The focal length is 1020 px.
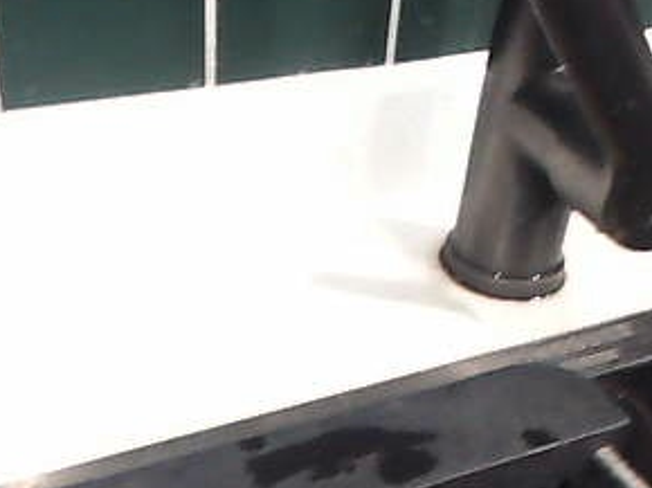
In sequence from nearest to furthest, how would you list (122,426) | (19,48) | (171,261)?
(122,426) → (19,48) → (171,261)

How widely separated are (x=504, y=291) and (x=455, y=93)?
92 mm

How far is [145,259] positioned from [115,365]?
2.44 inches

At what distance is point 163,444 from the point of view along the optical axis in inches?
11.56

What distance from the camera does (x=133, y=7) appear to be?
0.349 meters

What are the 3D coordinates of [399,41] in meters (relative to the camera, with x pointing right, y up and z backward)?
(0.029, 0.079, -0.406)

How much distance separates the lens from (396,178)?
42.1 cm

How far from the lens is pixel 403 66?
0.413 metres

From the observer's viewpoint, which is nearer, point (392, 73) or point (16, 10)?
point (16, 10)

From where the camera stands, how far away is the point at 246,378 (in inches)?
12.83

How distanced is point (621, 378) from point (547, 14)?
0.470ft

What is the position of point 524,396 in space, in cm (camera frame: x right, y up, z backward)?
(6.3, -4.8, -31.8)

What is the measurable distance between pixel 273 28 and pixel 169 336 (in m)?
0.120

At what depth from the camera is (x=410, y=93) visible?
408mm

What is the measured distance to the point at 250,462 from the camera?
0.931ft

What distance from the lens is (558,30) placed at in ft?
0.829

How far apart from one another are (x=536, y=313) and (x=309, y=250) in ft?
0.293

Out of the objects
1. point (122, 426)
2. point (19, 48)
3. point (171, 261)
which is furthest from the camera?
point (171, 261)

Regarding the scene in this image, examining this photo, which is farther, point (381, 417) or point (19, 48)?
point (19, 48)

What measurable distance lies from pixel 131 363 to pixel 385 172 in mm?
143

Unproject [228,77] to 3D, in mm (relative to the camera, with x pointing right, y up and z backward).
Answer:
(-36, 61, -379)

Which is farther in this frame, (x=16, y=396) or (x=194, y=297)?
(x=194, y=297)

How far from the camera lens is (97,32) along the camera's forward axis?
348mm
